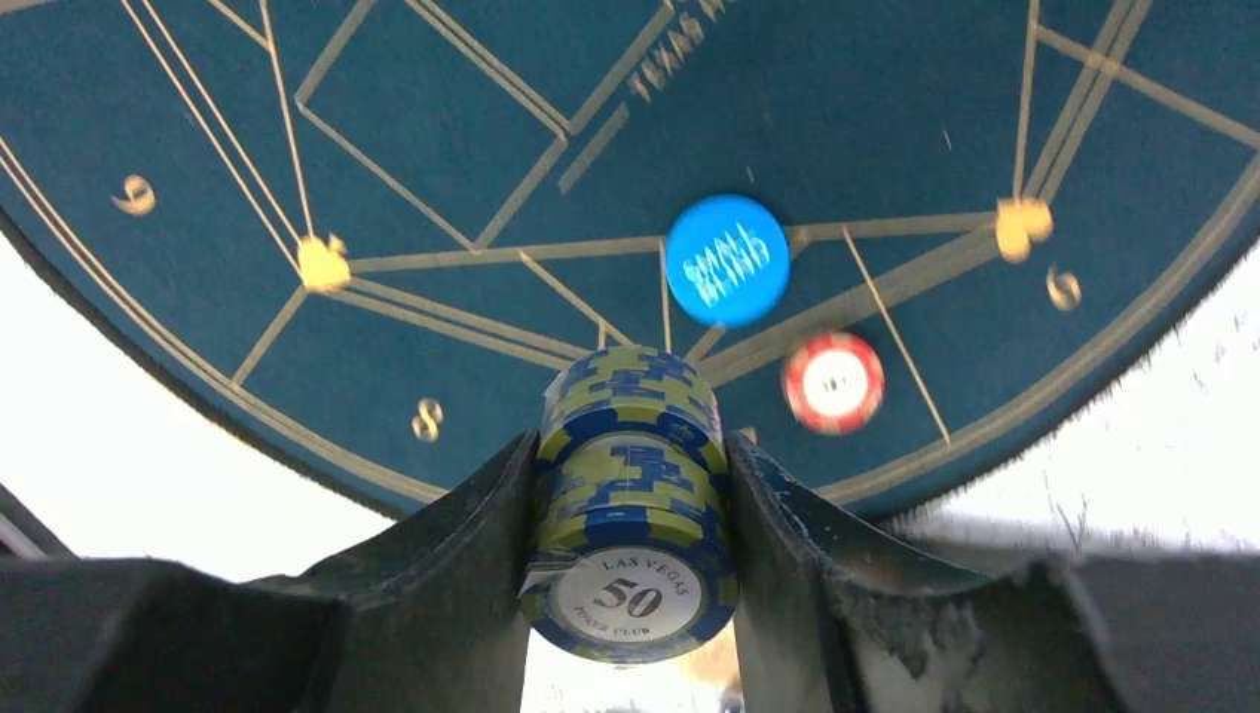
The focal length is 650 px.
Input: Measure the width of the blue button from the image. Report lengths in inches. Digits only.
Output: 2.0
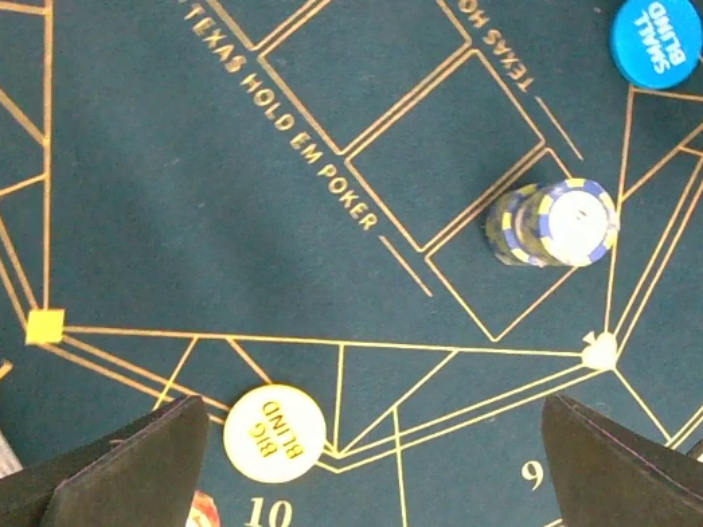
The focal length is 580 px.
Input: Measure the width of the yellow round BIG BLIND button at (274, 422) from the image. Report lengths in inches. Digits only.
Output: 2.0
